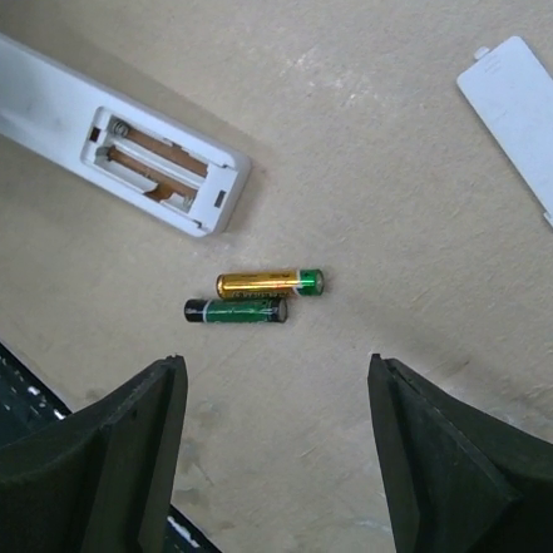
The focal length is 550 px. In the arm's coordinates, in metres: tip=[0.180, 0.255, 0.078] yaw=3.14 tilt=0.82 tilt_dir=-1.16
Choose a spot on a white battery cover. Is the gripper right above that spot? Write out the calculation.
White battery cover: at (543, 131)
Going straight down, the gripper lands at: (347, 314)
Error right in the picture ≈ 0.067 m
Error up in the picture ≈ 0.065 m
Picture right, in the arm's axes = (cos(yaw), sin(yaw)) = (cos(3.14), sin(3.14)) = (-1.000, 0.002)
Picture up, in the arm's axes = (-sin(yaw), cos(yaw)) = (-0.002, -1.000)
Move = error right × picture right + error up × picture up = 0.067 × (-1.000, 0.002) + 0.065 × (-0.002, -1.000) = (-0.067, -0.065) m
Target = tip + move = (0.180, 0.255) + (-0.067, -0.065) = (0.113, 0.190) m
Length of the move = √((-0.067)² + (-0.065)²) = 0.093 m
Lined up (within 0.02 m)? 0.093 ≥ 0.02, so no
